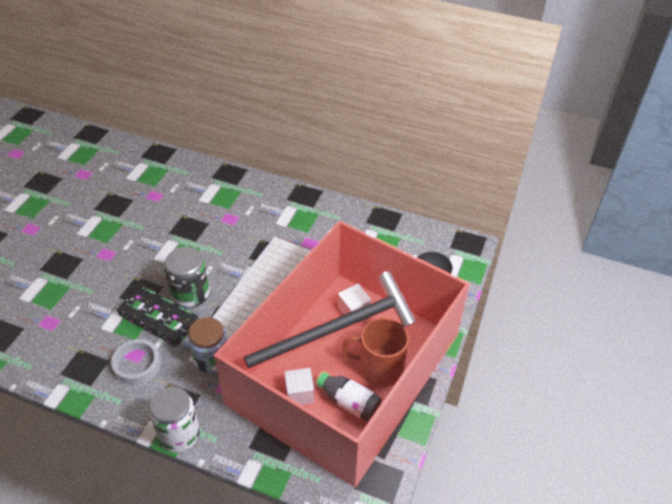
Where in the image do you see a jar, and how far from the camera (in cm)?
(187, 277), 145.6 cm

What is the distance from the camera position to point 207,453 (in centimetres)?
130.7

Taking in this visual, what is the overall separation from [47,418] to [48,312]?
851 mm

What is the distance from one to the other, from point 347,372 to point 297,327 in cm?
15.1

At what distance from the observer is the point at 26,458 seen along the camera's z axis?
6.984 feet

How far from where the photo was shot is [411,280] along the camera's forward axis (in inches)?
57.27

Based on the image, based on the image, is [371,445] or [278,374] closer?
[371,445]

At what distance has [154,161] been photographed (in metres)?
1.847

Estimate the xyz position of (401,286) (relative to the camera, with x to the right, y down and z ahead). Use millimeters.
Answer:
(137, 71, 1484)

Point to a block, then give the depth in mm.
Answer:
(299,385), 1345 mm

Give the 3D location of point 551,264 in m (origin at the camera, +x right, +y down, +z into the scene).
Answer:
(0.810, 0.045, 2.669)

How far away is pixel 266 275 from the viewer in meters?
1.571

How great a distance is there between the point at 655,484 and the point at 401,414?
1178mm

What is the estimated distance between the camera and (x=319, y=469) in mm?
1288

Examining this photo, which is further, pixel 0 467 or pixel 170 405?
pixel 0 467

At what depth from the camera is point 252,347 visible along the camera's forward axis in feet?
4.458

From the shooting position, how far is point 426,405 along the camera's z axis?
4.521 feet

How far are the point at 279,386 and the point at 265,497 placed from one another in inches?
8.51

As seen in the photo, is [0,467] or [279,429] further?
[0,467]
